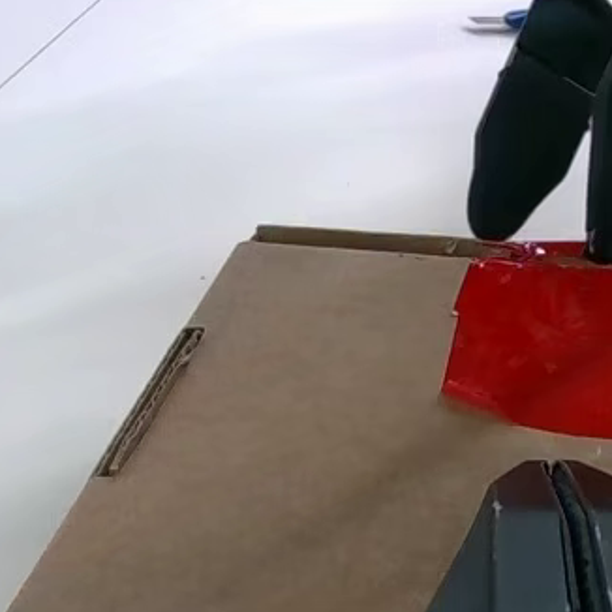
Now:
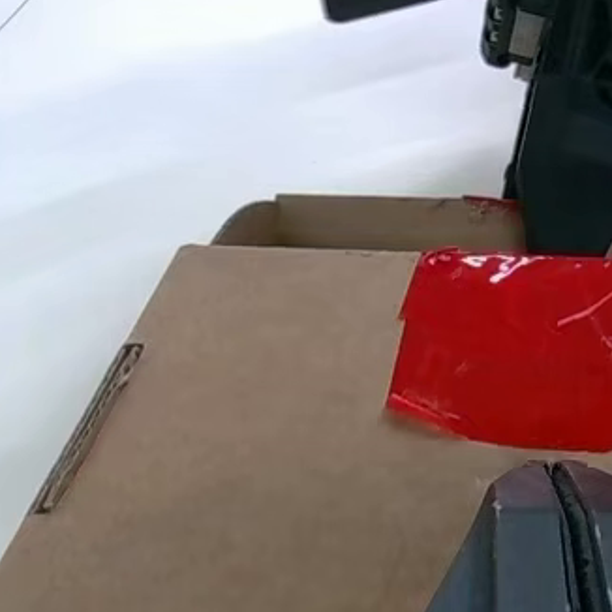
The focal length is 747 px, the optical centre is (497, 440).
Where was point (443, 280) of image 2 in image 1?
[494, 283]
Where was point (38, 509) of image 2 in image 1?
[103, 472]
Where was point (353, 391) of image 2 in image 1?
[408, 380]
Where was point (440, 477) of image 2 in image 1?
[493, 462]
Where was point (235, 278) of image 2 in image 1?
[290, 274]
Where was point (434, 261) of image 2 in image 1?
[485, 266]
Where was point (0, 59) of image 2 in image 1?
[42, 76]
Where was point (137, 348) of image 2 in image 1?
[199, 331]
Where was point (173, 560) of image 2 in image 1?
[233, 527]
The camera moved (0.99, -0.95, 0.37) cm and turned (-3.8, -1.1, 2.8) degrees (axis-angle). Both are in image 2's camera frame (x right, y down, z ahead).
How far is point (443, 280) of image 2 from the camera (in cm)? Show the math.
Match in image 1: (494, 283)
Lens distortion: small
Without the rotation = (494, 283) rotated by (3.8, 1.1, -2.8) degrees = (499, 230)
Shift in x = 499 - 443 = 56 px
Pixels from centre = 499 - 497 = 2 px
Depth = (focal length * move right - pixels from centre * move ahead) / shift = (747 * 0.99 - 2 * 0.37) / 56 = (739.53 - 0.74) / 56 = 738.79 / 56 = 13.2 cm
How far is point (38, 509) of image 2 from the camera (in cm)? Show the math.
Match in image 1: (103, 472)
Lens distortion: too large to triangulate
Estimated depth ~ 11.1 cm
